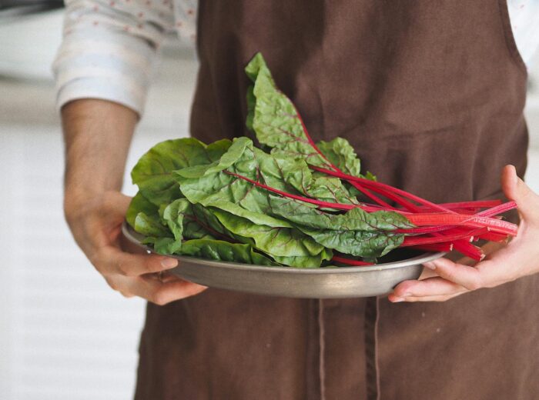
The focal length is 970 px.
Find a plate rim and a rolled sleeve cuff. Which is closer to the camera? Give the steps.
Plate rim: pixel (272, 269), depth ≈ 84.5 cm
Rolled sleeve cuff: pixel (101, 93), depth ≈ 123.6 cm
Depths: 84.5 < 123.6
Answer: plate rim
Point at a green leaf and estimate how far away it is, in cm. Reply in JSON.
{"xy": [336, 219], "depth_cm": 90.9}
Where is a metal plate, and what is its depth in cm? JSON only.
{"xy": [292, 275], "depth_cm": 84.4}
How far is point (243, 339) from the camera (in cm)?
120.1
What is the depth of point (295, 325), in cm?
117.5
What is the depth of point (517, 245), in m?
0.954
